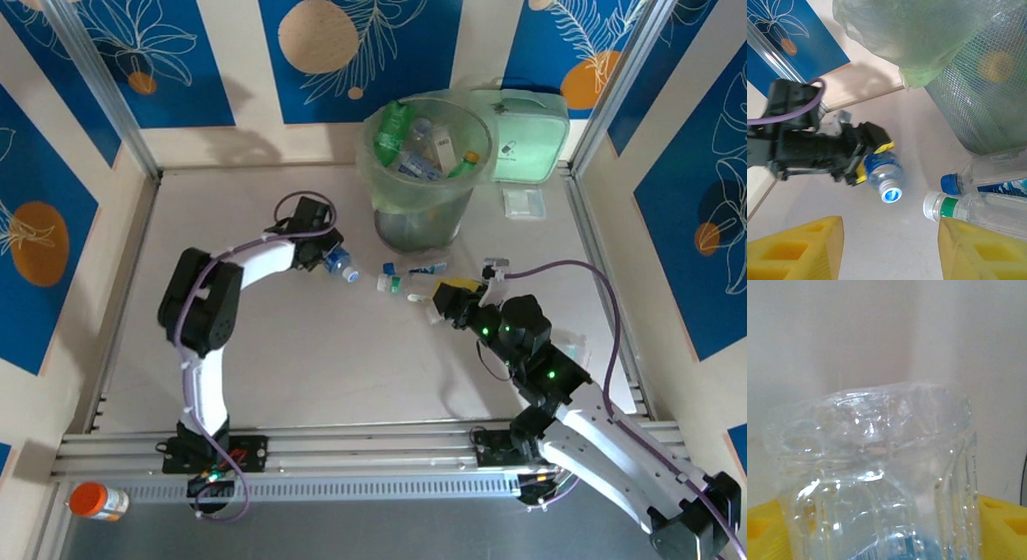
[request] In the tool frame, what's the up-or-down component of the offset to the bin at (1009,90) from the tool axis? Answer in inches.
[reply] Up by 0.5 inches.
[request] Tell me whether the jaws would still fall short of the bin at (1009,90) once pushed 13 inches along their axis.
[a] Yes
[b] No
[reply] b
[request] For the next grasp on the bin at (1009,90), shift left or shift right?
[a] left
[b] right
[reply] b
